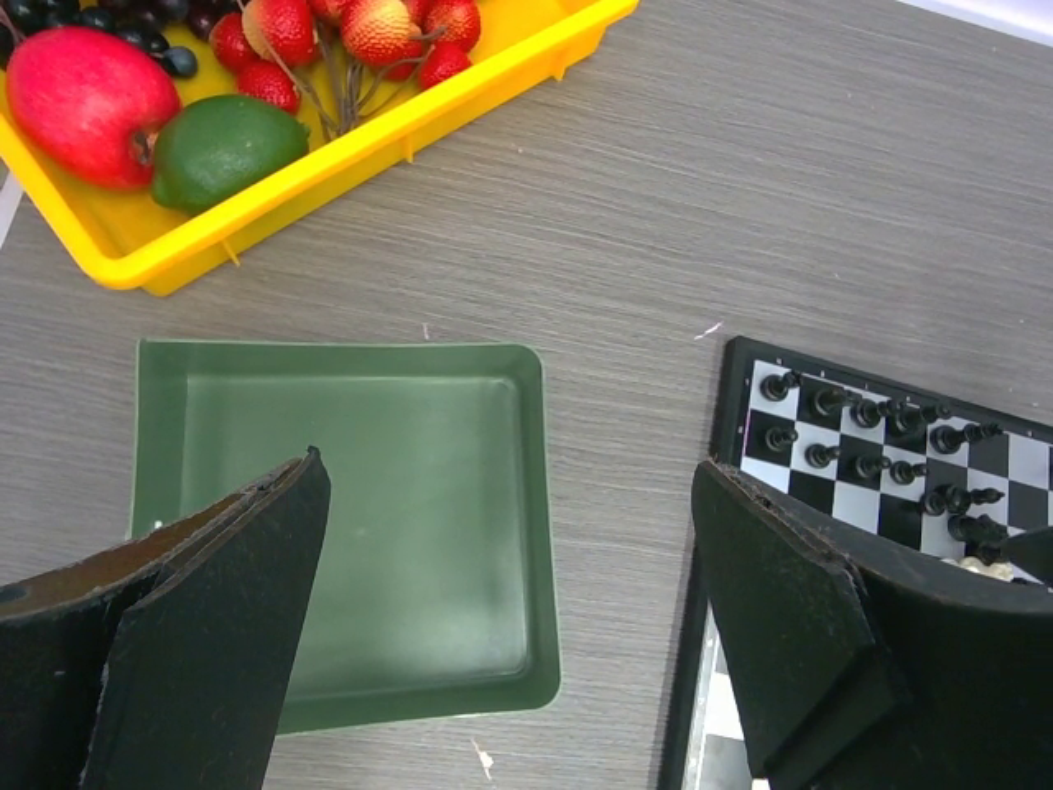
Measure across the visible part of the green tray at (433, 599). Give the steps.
Actual size ≈ 18.5 cm
Edge pixels: (345, 346), (345, 724)
Size in the image = 724 - 346 = 378 px
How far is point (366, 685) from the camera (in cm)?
34.1
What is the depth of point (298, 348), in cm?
32.6
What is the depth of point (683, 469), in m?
0.404
